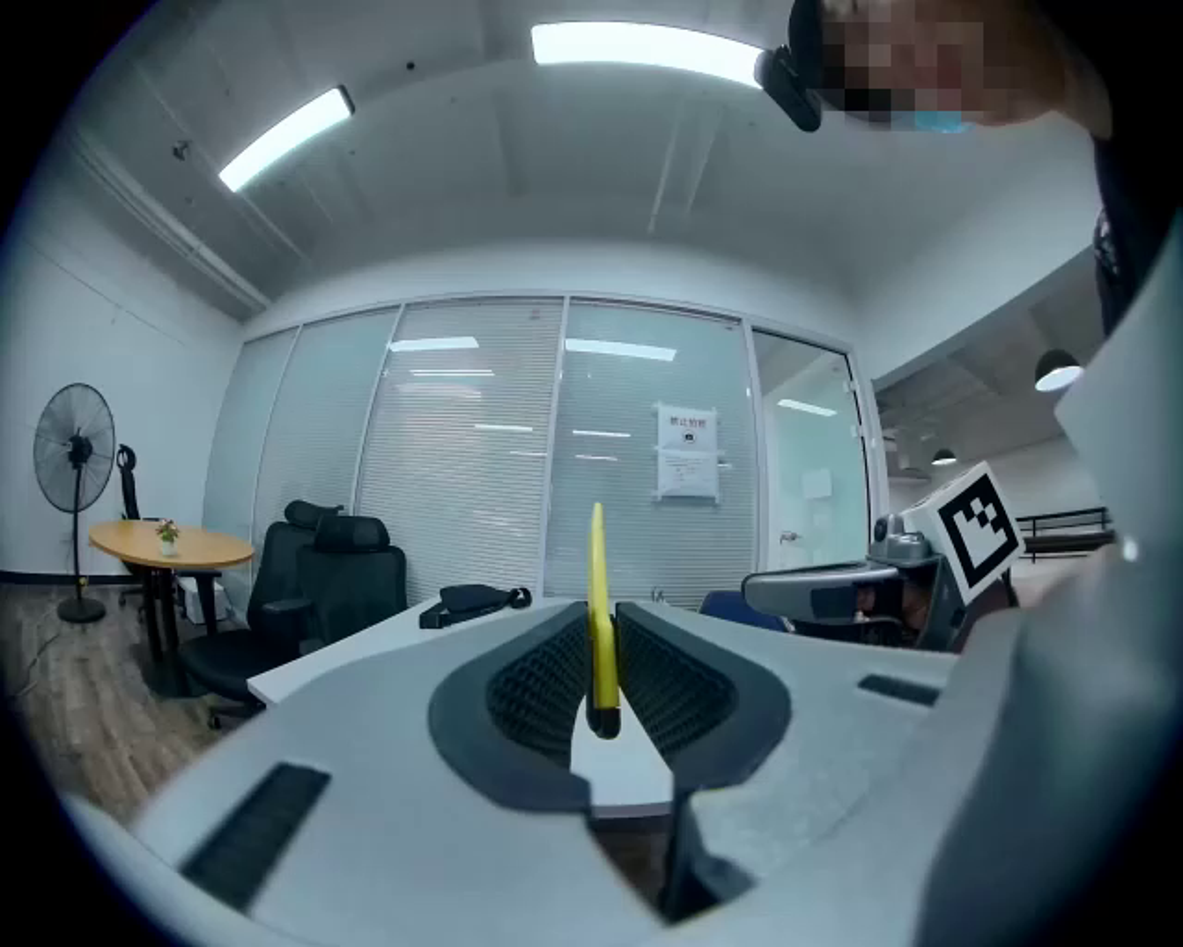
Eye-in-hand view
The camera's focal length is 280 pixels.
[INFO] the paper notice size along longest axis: 0.5 m
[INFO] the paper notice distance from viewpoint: 1.3 m
